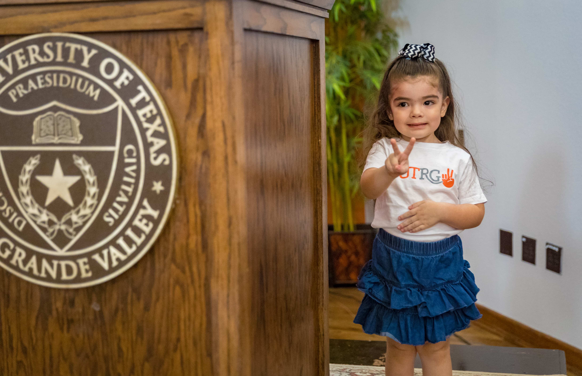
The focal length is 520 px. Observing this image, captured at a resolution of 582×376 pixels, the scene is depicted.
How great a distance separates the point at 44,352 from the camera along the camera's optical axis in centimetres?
77

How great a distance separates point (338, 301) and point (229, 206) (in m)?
2.22

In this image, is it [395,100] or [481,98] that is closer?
[395,100]

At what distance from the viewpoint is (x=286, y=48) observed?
0.85 meters

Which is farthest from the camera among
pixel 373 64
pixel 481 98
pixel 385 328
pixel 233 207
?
pixel 373 64

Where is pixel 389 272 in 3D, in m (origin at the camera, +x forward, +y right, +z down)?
(1.32, 0.25, 0.22)

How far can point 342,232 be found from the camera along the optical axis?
9.78 ft

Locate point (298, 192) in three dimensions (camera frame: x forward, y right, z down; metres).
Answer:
(0.92, 0.01, 0.01)

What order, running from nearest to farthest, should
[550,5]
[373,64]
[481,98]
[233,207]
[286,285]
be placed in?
[233,207] → [286,285] → [550,5] → [481,98] → [373,64]

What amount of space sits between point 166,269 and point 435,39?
90.6 inches

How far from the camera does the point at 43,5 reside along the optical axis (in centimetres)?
72

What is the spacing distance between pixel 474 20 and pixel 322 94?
169 centimetres

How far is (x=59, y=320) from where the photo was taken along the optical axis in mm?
763

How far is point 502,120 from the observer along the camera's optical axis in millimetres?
2211

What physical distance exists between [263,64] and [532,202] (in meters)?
1.66

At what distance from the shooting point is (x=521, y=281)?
2.18 metres

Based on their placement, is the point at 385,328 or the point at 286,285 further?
the point at 385,328

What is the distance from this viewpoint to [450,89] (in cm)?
136

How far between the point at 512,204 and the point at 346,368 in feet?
3.44

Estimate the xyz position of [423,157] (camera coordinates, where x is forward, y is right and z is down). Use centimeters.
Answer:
(132, 34, -8)

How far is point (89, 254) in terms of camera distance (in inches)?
28.7

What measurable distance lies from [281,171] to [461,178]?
664mm

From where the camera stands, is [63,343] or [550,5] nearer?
[63,343]
